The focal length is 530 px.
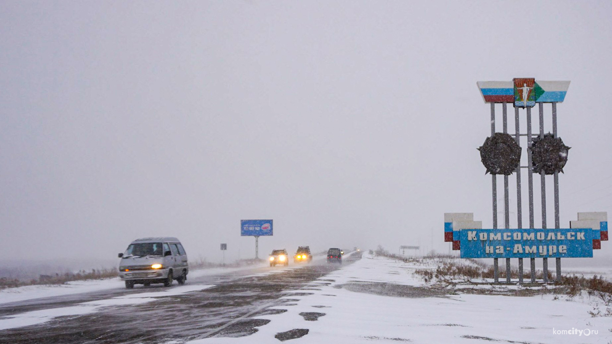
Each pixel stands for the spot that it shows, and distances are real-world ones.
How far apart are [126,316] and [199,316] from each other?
1768mm

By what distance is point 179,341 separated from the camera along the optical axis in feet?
28.4

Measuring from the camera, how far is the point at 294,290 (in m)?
19.5

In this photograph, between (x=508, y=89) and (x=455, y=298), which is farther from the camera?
(x=508, y=89)

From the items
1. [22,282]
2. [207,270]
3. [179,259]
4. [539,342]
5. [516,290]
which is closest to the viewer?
[539,342]

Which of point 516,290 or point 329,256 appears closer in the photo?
point 516,290

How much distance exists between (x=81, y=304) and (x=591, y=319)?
1350cm

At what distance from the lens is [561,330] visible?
10.8m

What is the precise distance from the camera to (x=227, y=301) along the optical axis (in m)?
15.4

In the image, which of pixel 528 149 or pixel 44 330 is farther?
pixel 528 149

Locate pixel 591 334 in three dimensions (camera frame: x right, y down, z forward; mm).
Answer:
(5505, 3144, 10219)

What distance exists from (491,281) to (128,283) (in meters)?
16.1

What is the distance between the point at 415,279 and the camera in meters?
28.1

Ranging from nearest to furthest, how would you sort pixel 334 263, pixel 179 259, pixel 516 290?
pixel 516 290
pixel 179 259
pixel 334 263

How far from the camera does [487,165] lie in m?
22.3

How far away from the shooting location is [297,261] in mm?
66750

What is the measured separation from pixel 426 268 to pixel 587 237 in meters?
21.2

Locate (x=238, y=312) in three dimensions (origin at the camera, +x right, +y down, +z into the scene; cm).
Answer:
(-160, 333, 1250)

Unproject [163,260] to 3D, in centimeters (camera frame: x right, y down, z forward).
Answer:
(-599, 371, 2223)

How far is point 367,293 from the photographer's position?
18828mm

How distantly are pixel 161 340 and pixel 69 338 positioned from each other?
1774 millimetres

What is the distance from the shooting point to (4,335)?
383 inches

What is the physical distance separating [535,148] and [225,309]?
15.5 metres
